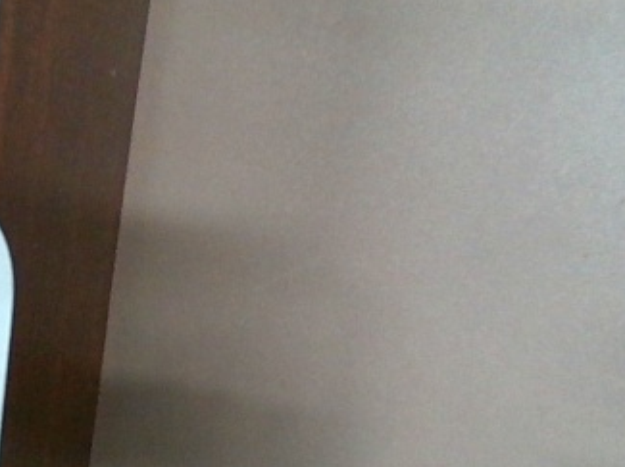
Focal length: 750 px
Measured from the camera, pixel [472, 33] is 0.257 metres away.
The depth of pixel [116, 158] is 0.253 metres.
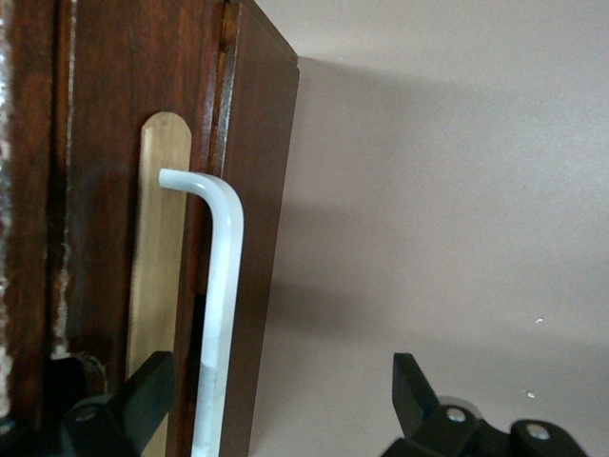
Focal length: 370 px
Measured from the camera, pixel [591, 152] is 0.232 metres away.
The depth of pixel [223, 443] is 0.243 metres.
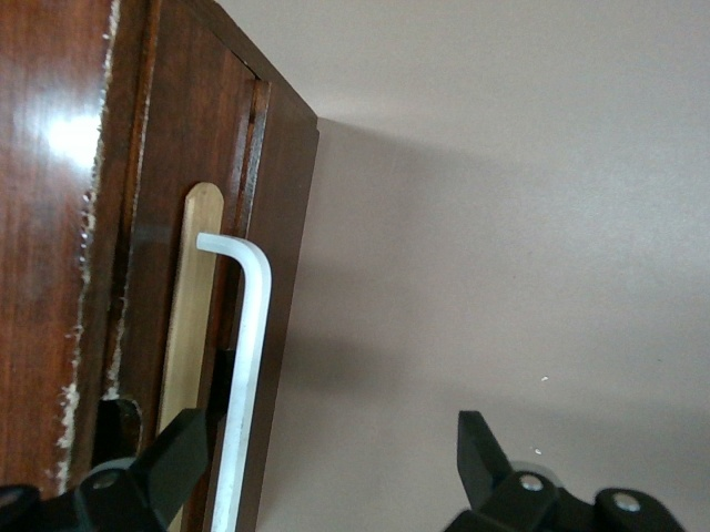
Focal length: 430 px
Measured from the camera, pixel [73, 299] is 0.127 metres away.
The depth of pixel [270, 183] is 0.239 metres.
